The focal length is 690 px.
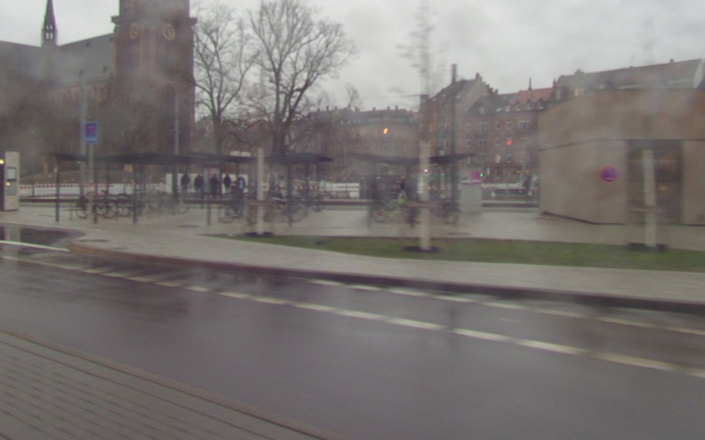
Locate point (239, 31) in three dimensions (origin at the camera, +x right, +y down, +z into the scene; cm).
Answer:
(-1241, -1989, 7279)

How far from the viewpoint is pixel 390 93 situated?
1492cm

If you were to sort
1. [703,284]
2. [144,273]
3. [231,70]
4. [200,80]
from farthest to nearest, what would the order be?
[231,70], [200,80], [144,273], [703,284]

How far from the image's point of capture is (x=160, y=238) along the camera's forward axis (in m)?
18.2

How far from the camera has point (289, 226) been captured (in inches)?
984

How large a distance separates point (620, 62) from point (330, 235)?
11.3 metres

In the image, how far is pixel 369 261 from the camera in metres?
12.9

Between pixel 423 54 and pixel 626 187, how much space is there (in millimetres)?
12108

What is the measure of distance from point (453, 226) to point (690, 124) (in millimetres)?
8569

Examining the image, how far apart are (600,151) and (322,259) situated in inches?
565

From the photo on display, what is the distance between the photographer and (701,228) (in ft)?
77.0

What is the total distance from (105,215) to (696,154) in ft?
71.0

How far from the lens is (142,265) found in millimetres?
12931

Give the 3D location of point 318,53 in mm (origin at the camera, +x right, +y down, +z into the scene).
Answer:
(-3603, -17077, 71225)

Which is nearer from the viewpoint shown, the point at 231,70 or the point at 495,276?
the point at 495,276

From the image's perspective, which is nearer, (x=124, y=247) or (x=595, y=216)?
(x=124, y=247)

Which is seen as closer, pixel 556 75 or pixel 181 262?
pixel 181 262

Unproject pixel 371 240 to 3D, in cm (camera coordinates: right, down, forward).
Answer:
(52, 57, 2113)

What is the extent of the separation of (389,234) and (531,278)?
11.9 meters

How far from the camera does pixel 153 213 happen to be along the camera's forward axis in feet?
102

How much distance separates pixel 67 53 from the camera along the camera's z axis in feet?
64.6

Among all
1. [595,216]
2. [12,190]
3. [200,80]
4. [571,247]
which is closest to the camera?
[571,247]

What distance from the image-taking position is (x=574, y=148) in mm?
26847
